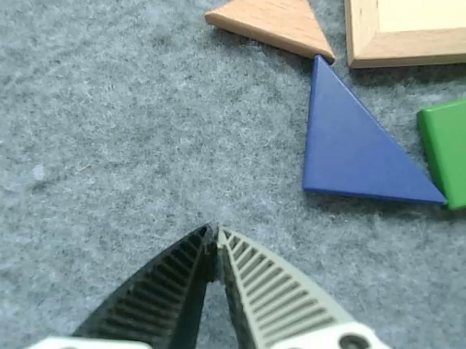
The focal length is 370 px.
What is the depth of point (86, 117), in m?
0.14
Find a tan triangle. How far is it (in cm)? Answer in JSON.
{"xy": [274, 15], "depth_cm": 12.7}
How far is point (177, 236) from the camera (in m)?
0.13
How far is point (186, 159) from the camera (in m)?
0.14
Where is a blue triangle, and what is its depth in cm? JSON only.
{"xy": [354, 158], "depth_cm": 12.2}
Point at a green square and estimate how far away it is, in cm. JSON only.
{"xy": [460, 129], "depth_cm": 12.1}
